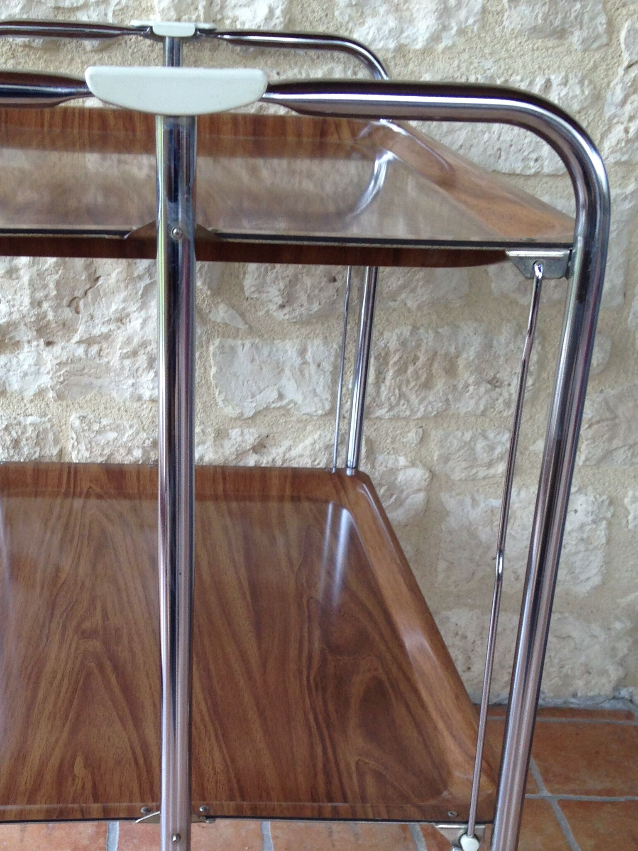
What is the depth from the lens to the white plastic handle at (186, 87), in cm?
60.4
